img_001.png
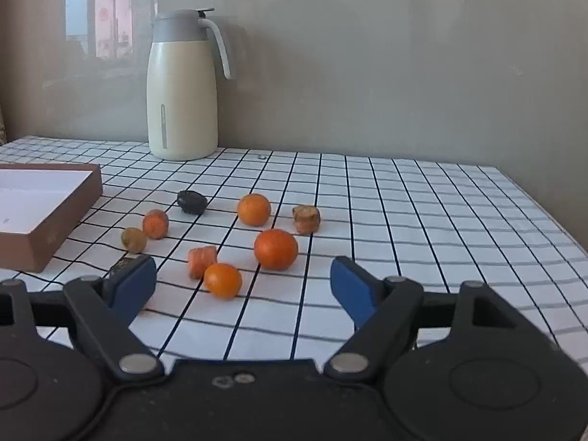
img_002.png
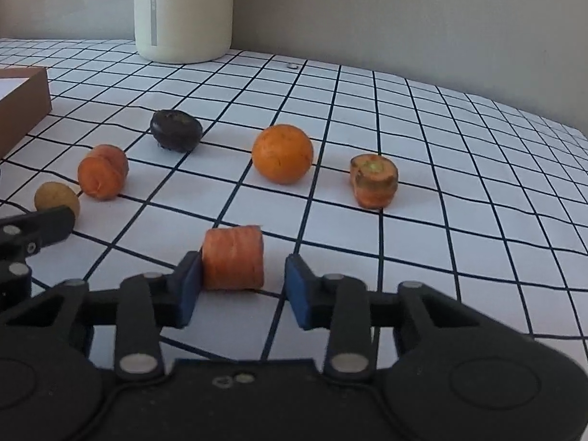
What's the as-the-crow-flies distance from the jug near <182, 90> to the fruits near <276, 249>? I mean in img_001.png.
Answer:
Approx. 14.7 in
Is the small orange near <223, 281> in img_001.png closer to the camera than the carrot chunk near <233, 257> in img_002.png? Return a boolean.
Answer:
False
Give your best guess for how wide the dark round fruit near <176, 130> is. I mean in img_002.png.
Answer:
Approx. 1.6 in
